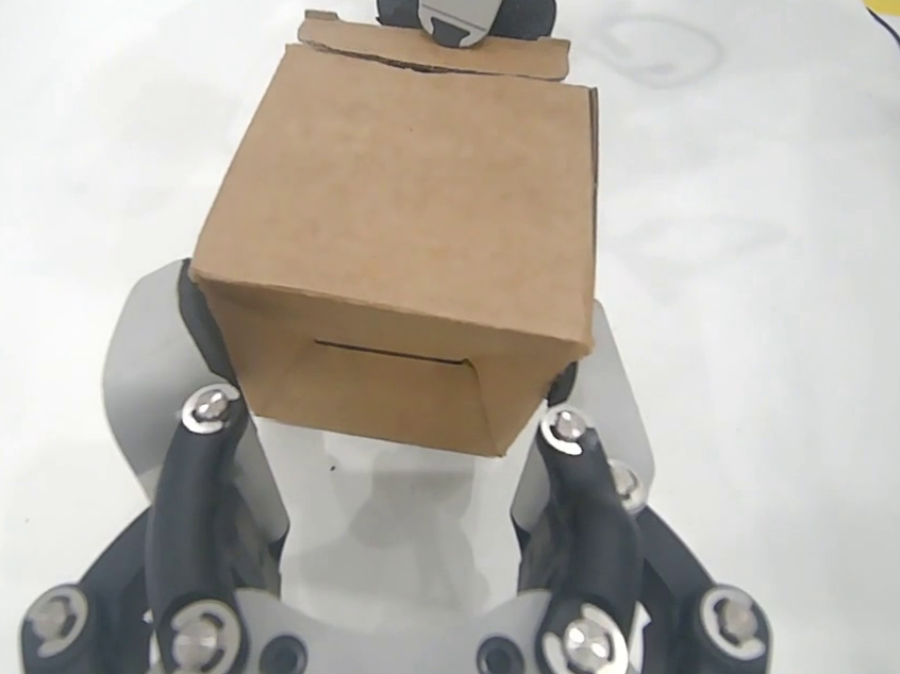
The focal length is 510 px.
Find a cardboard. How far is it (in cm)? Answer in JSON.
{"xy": [394, 265], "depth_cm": 9.3}
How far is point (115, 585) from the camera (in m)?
0.08
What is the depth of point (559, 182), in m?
0.11
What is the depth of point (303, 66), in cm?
12.5
